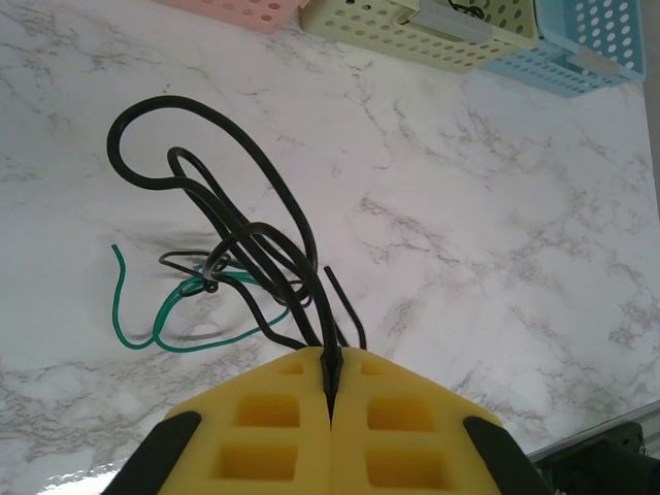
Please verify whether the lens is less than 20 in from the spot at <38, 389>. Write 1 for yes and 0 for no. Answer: 1
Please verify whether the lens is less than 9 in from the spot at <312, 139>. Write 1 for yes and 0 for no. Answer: 0
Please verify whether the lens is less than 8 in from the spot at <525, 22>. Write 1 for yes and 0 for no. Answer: 0
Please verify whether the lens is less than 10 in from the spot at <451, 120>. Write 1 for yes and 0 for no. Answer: 0
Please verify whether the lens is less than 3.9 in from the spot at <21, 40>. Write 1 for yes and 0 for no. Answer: 0
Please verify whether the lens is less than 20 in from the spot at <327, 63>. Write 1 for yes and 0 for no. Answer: 1
